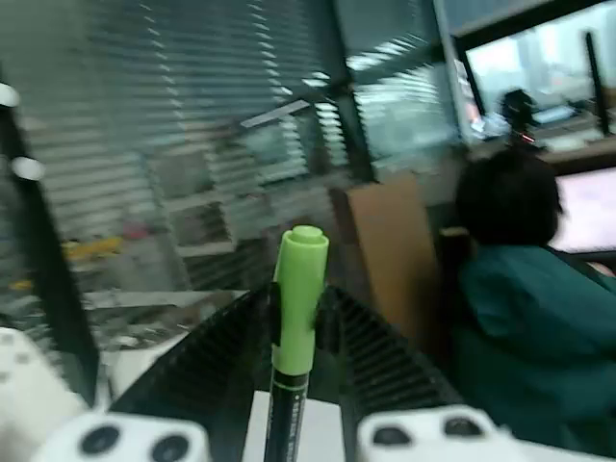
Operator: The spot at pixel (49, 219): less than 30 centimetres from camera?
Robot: No.
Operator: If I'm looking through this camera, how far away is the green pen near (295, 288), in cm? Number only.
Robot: 12.9
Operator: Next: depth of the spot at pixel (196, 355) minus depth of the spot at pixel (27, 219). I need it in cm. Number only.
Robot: -57.8
